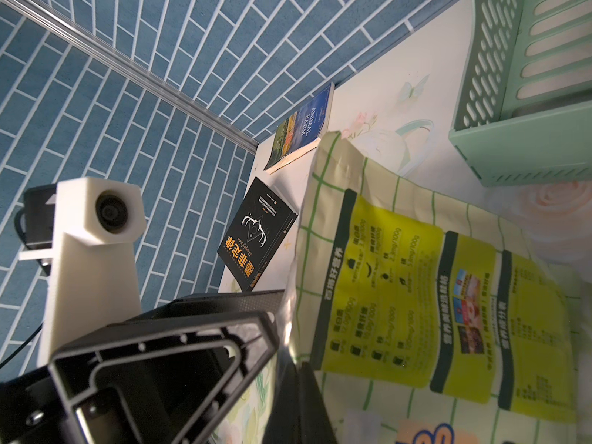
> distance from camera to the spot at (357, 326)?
10.1 cm
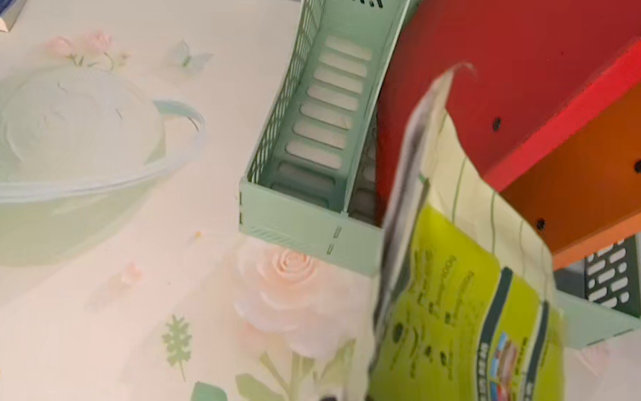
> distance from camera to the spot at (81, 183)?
46.1 cm
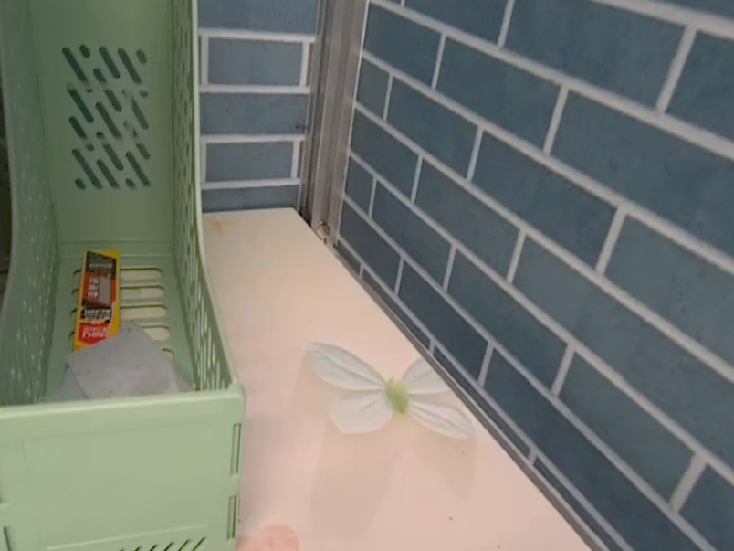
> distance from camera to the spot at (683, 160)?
32.5 cm
